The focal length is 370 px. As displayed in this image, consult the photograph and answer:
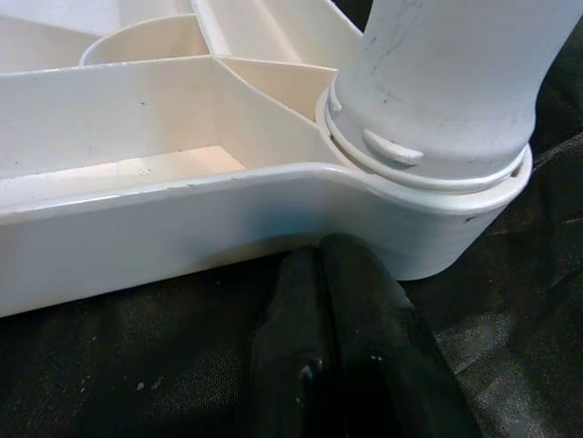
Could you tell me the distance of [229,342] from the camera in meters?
0.090

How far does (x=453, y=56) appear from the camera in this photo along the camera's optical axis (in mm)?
64

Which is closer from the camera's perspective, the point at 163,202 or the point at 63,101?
the point at 163,202

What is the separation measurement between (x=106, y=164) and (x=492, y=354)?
0.443 ft

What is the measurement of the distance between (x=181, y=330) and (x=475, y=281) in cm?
7.9

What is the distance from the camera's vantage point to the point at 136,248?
8.1cm

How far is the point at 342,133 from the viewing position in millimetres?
80

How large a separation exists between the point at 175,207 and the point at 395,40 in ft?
0.169

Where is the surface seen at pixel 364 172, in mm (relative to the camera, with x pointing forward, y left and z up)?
(80, -16, 9)

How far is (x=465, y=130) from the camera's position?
0.070 meters

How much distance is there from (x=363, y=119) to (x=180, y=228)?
0.145 feet

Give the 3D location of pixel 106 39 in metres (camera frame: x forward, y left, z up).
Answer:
(0.138, 0.069, 0.065)

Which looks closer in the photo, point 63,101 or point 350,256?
point 350,256

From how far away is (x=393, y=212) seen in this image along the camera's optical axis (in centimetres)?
7.7

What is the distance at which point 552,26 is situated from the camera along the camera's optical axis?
0.061 meters

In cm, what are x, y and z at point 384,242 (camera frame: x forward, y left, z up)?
(8.8, -2.2, -0.7)

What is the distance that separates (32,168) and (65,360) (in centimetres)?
7.4

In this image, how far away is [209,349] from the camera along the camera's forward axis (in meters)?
0.089

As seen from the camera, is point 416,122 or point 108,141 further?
point 108,141

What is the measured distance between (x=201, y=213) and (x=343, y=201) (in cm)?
3.1

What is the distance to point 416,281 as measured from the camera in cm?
10.3
